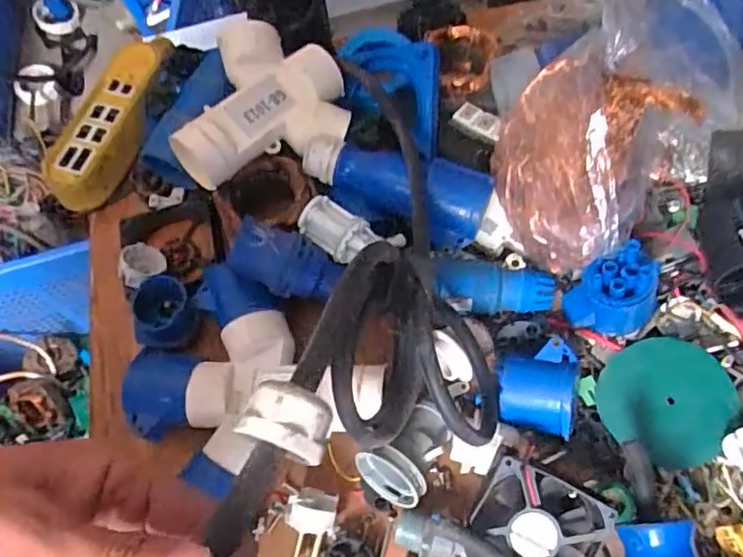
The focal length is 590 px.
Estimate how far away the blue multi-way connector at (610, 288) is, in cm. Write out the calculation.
Opposite edges: (562, 294), (657, 294)
Real size ≈ 6.9 cm
Size in pixels = 657 − 562 = 95 px
Depth = focal length × real size ÷ size in pixels = 590 × 6.9 ÷ 95 = 42.9 cm
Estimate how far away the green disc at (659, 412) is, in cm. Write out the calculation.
Opposite edges: (595, 404), (741, 404)
Real size ≈ 10.5 cm
Size in pixels = 741 − 595 = 146 px
Depth = focal length × real size ÷ size in pixels = 590 × 10.5 ÷ 146 = 42.4 cm
